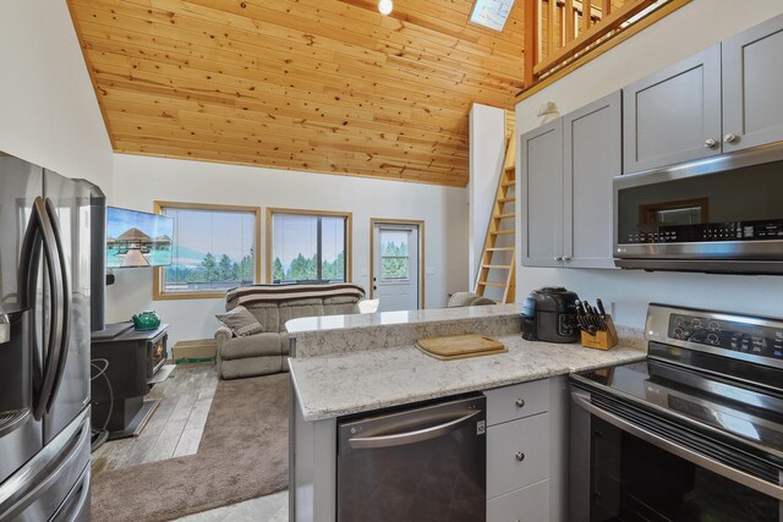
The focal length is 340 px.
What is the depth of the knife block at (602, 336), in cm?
175.6
